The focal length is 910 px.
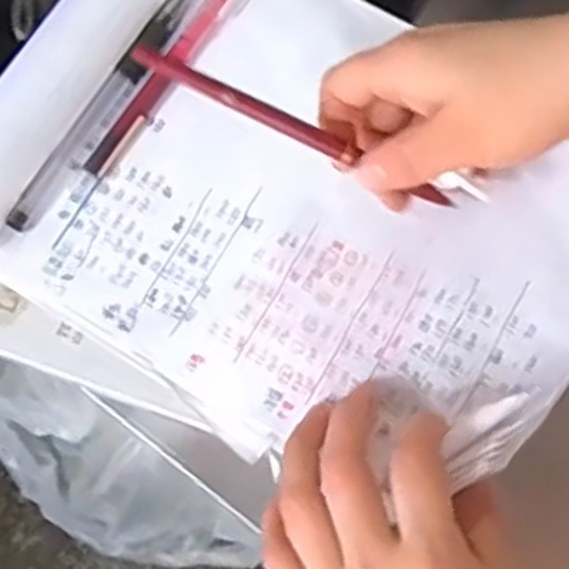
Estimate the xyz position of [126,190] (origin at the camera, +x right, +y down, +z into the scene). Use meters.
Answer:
(-0.069, -0.043, 0.419)

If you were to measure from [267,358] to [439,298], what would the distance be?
0.078m

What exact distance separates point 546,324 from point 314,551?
0.426ft

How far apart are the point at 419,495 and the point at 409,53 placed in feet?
0.529

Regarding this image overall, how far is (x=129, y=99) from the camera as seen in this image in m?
0.426

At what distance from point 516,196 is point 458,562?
0.512 ft

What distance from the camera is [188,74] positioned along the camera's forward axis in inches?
13.77

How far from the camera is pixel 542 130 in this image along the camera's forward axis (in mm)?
319

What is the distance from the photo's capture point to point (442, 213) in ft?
1.288

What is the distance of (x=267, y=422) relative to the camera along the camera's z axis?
0.391 metres

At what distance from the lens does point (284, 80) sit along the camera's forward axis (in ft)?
1.379

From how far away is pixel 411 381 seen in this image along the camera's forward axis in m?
0.382

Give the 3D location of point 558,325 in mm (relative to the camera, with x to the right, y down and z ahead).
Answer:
(114, 17, 370)

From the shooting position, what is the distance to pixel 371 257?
39.6 centimetres

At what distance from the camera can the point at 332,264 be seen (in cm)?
40.0

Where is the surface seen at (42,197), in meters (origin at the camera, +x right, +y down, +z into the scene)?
(-0.106, -0.040, 0.421)

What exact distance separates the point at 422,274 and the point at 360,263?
0.028 meters

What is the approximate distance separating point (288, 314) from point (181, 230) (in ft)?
0.203
